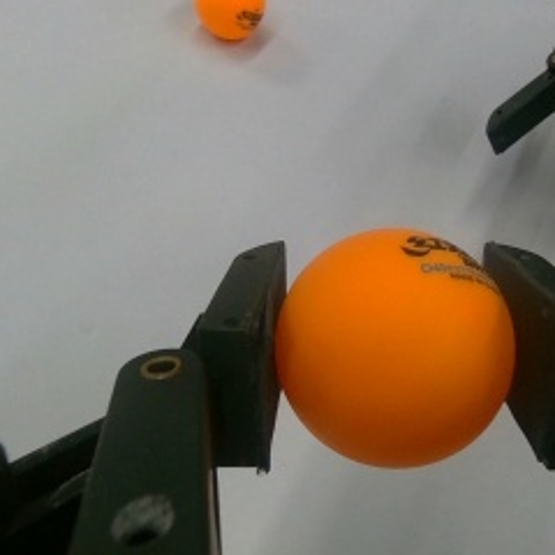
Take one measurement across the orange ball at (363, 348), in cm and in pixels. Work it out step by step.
Physical span ≈ 4.0 cm
Opposite edges: (276, 348), (514, 348)
Span in the image = 514 - 276 = 238 px
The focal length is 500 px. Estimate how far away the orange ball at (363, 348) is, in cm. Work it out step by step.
Distance = focal length · physical span / span in the image = 500 · 4.0 / 238 = 8.4 cm
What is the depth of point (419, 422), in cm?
7.9
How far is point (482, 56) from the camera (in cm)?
33.5
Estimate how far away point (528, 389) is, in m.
0.085
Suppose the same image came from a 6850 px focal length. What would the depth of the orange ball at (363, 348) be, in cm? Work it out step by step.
Distance = focal length · physical span / span in the image = 6850 · 4.0 / 238 = 115.1 cm
